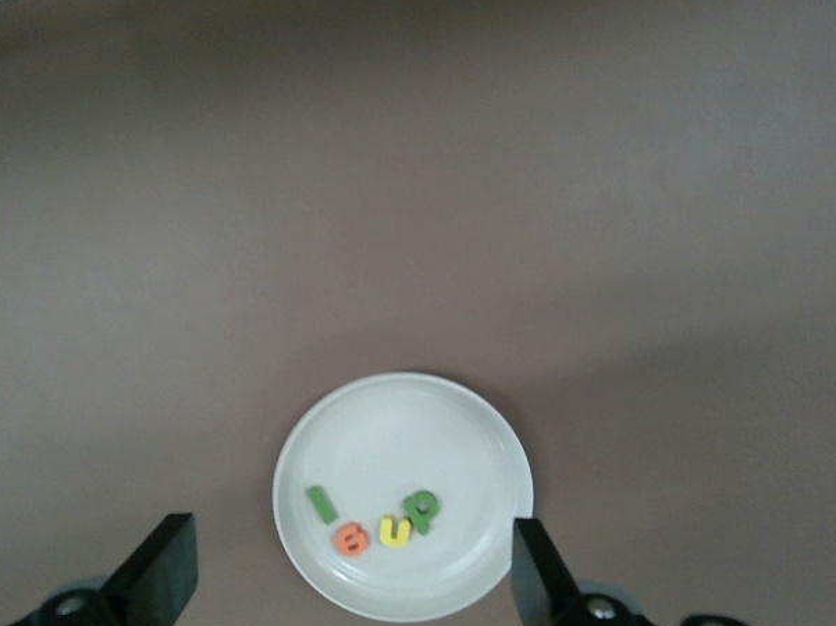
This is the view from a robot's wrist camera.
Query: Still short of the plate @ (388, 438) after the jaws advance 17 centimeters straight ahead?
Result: yes
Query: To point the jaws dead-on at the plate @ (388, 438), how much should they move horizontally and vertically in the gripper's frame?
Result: right 0.9 centimeters and down 5.3 centimeters
